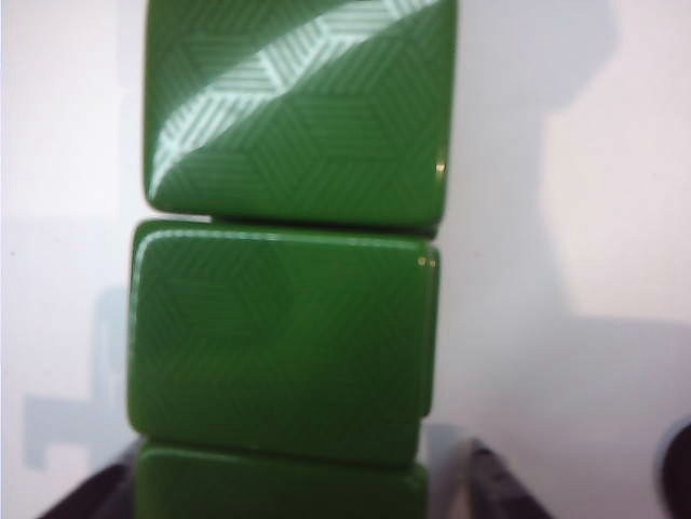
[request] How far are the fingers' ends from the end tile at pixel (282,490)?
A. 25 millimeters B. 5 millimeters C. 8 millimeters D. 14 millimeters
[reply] A
